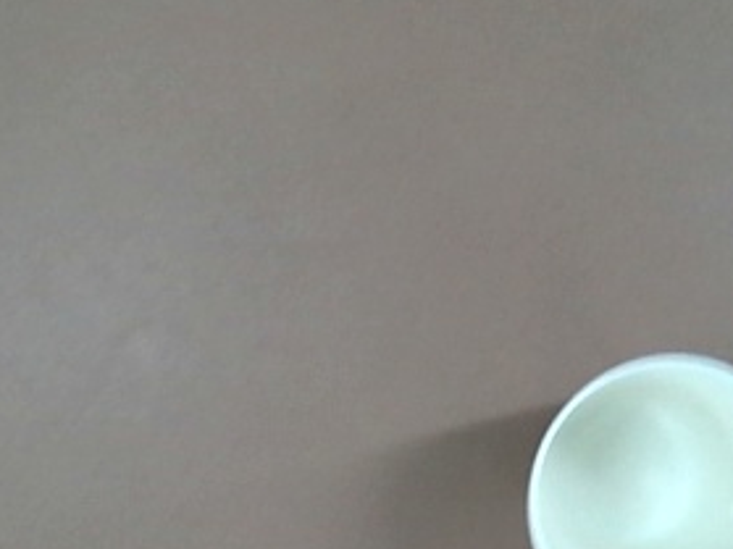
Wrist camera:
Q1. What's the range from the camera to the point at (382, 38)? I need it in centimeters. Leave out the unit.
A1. 36.4

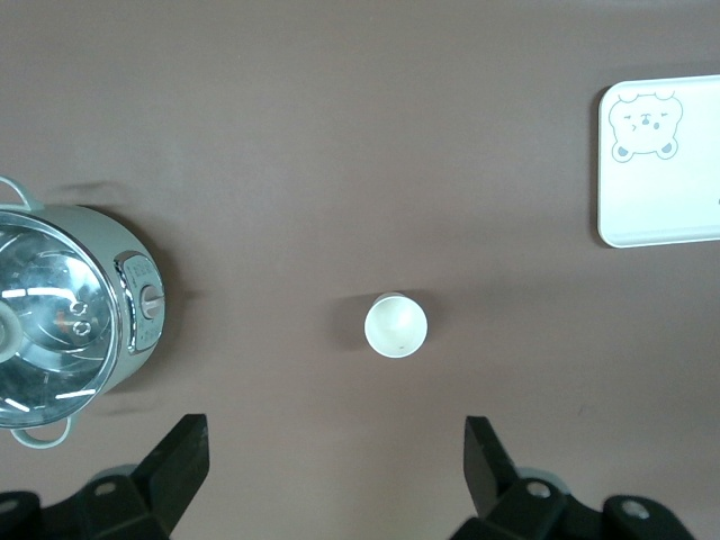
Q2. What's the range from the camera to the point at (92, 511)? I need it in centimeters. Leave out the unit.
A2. 9.9

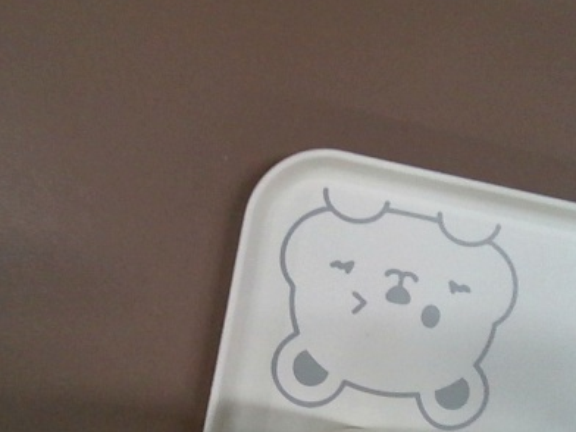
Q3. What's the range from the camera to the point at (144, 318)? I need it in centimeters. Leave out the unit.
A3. 22.7

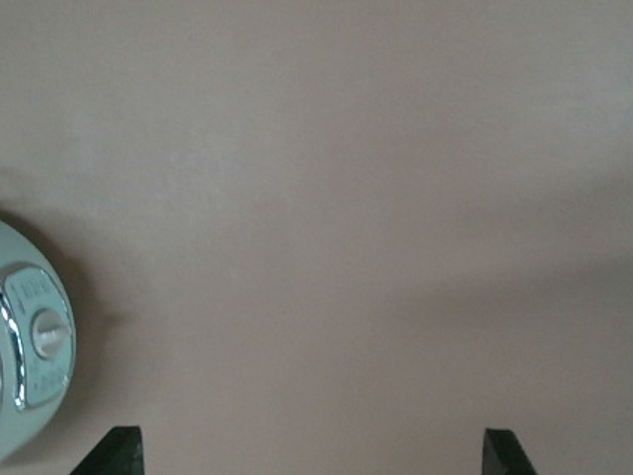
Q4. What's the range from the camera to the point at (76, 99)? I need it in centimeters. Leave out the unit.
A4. 55.6

